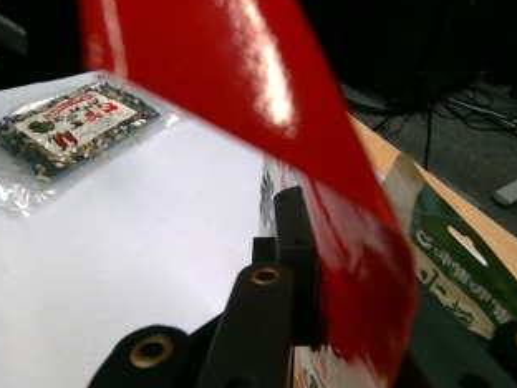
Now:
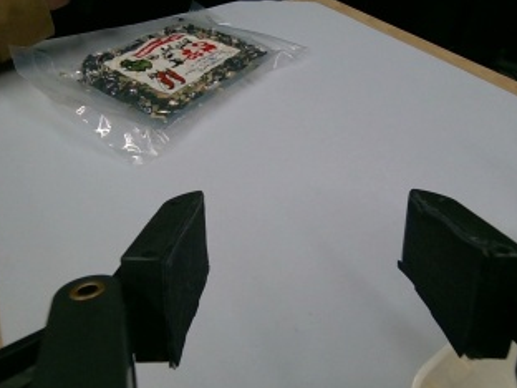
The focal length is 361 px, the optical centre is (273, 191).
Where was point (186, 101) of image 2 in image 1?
[71, 163]
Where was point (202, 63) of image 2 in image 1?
[98, 126]
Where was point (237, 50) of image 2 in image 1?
[134, 112]
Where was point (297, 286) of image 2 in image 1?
[96, 332]
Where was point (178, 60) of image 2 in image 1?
[78, 122]
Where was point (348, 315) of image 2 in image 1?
hidden
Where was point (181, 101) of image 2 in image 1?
[67, 163]
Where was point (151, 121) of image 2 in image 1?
[37, 182]
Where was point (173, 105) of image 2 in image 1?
[58, 167]
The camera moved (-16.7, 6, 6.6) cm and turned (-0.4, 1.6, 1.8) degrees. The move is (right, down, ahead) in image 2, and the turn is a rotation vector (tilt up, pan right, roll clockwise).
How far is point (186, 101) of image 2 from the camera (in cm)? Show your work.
Same point in image 1: (71, 163)
Lens distortion: small
Corrected for the turn = (71, 163) rotated by (0.4, -1.6, -1.8) degrees = (57, 167)
Disparity in x = 57 - 186 = -129 px
Pixels from centre = 57 - 273 = -216 px
Depth = (focal length × move right - pixels from centre × move ahead) / disparity = (361 × (-16.7) - (-216) × 6.6) / (-129) = (-6028.7 - (-1425.6)) / (-129) = -4603.1 / (-129) = 35.7 cm
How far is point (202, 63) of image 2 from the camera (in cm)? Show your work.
Same point in image 1: (98, 126)
Lens distortion: small
Corrected for the turn = (98, 126) rotated by (0.4, -1.6, -1.8) degrees = (83, 128)
Disparity in x = 83 - 202 = -119 px
Pixels from centre = 83 - 273 = -190 px
Depth = (focal length × move right - pixels from centre × move ahead) / disparity = (361 × (-16.7) - (-190) × 6.6) / (-119) = (-6028.7 - (-1254)) / (-119) = -4774.7 / (-119) = 40.1 cm
